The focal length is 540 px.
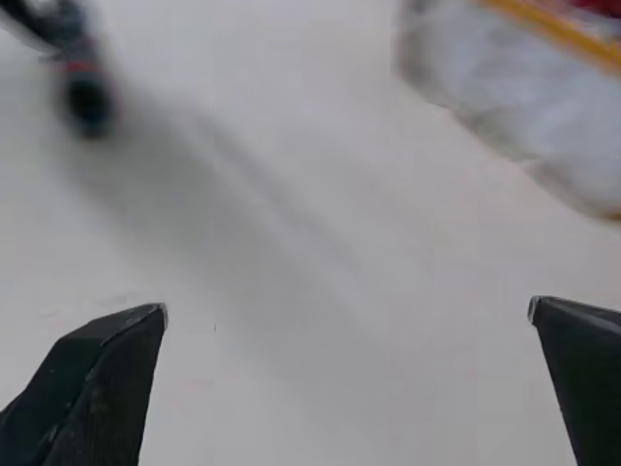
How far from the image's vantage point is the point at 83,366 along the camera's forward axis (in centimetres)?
6.8

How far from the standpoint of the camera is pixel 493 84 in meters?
0.369

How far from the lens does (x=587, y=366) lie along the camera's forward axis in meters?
0.084

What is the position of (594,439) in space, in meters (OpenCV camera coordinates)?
(0.043, 0.031, 0.081)

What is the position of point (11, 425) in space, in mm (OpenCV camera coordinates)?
(-34, 22, 59)

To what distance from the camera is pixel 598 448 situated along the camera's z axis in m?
0.080

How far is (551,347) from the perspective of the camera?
0.097 meters

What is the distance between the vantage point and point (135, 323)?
0.282ft

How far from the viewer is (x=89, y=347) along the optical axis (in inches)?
2.85

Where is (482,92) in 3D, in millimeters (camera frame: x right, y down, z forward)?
(117, -96, 379)

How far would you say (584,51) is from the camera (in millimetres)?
311

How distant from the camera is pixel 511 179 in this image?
37.4 cm
